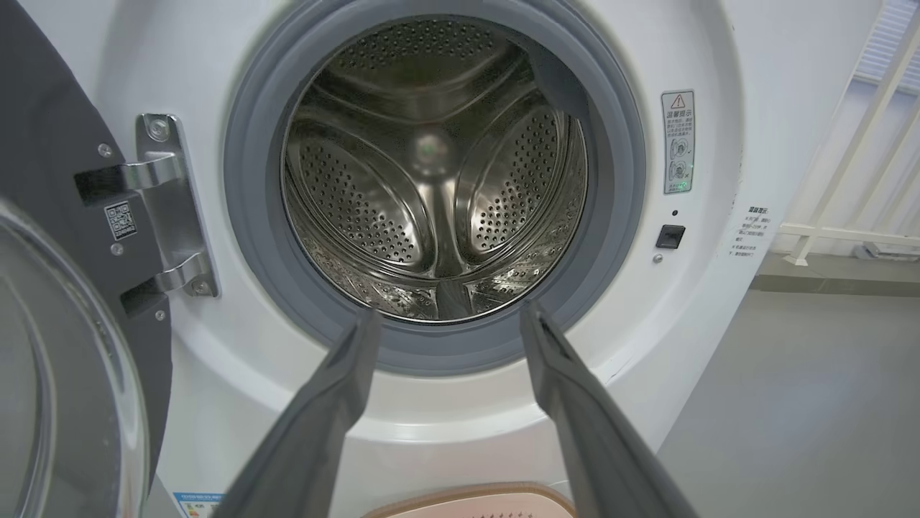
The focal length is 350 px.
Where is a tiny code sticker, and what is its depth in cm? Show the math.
Pixel: (119, 216)
Edge pixels: (115, 203), (126, 236)
Size in pixels = √((126 − 115)² + (236 − 203)²) = 35 px
Physical size ≈ 1.9 cm
Depth = focal length × physical size / size in pixels = 350 × 1.9 / 35 = 19.0 cm
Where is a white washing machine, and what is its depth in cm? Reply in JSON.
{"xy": [433, 160], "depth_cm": 54.0}
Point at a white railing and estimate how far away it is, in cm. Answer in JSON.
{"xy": [816, 227], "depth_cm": 110.5}
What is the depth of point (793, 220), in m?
1.092
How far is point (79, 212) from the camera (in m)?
0.161
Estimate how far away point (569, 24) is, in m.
0.212
